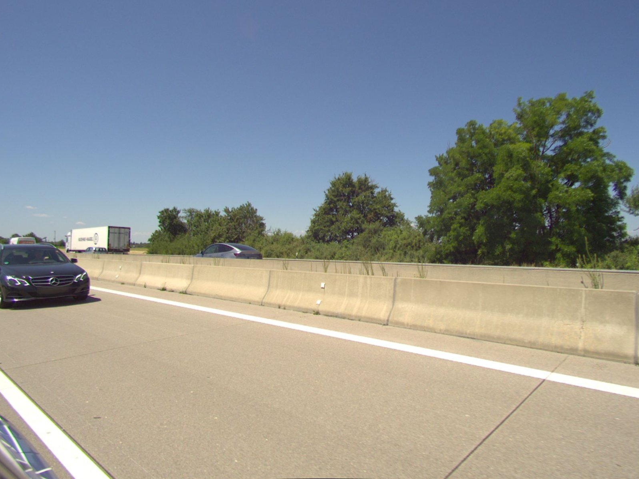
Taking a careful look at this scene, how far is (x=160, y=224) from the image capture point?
68.7m

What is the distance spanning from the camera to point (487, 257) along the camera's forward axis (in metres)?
29.4

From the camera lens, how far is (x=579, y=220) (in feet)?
83.6

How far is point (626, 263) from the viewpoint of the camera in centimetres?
2371

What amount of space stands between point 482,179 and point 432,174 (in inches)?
182

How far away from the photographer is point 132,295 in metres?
11.7

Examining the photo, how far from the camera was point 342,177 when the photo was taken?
4840cm

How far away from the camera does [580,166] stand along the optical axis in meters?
26.3

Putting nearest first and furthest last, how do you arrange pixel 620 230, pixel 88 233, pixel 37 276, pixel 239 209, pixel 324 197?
pixel 37 276 < pixel 620 230 < pixel 324 197 < pixel 88 233 < pixel 239 209

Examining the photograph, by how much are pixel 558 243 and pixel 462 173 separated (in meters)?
8.54

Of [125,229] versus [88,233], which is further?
[88,233]

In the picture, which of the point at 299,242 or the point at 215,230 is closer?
the point at 299,242

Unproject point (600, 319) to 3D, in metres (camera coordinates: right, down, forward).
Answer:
(3.63, 1.01, 5.08)

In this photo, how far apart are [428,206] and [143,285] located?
24903mm

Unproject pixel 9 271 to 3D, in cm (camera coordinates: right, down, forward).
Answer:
(-909, 91, 1185)

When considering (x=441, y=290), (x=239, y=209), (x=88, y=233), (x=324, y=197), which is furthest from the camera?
(x=239, y=209)

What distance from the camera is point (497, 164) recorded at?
97.9ft

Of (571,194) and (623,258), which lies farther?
(571,194)

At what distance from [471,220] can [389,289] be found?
31.2m

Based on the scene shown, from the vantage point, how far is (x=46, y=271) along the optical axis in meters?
12.7

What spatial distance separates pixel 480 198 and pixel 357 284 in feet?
77.3

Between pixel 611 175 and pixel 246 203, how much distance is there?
49216 millimetres

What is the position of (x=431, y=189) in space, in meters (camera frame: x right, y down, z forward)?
(10.57, -4.56, 37.39)
